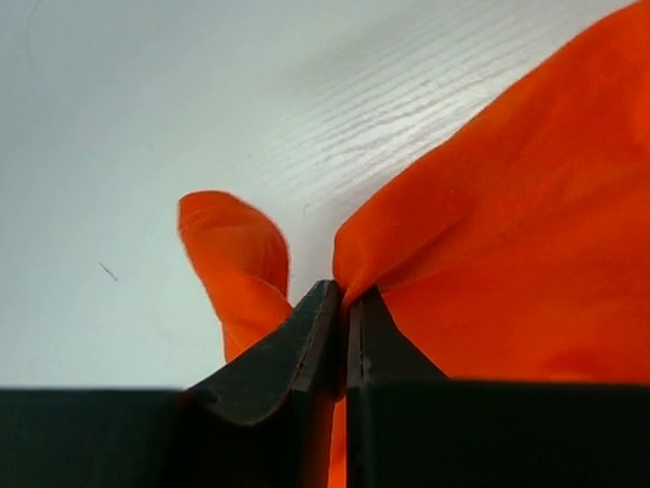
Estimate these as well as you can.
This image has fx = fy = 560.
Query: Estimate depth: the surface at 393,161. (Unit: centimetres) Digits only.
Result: 26.5
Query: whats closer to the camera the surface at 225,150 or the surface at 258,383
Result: surface at 258,383
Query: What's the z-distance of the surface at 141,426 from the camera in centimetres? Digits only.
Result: 3.6
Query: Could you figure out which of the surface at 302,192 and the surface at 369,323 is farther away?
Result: surface at 302,192
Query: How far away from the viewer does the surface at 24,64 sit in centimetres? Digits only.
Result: 36.2
